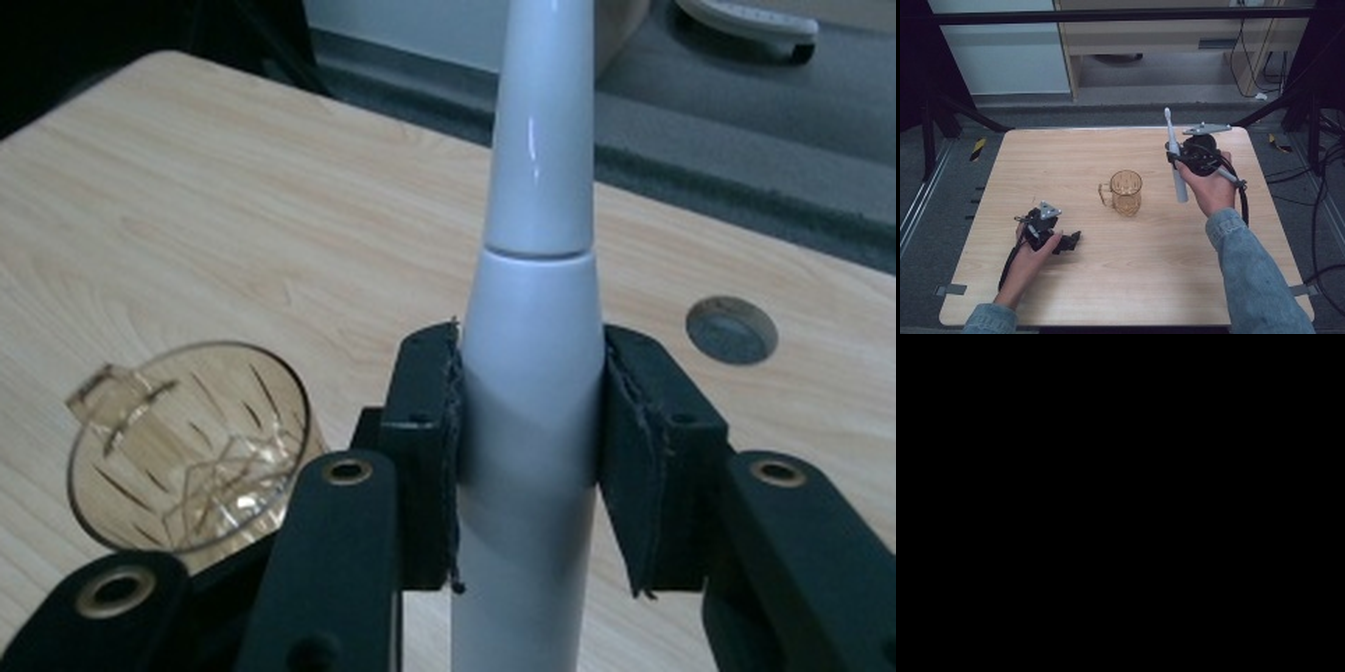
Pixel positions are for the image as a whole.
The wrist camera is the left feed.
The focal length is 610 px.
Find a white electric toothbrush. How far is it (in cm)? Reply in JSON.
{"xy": [530, 320], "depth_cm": 8.5}
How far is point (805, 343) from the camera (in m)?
0.330
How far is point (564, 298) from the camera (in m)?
0.085
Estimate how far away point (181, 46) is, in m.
1.325
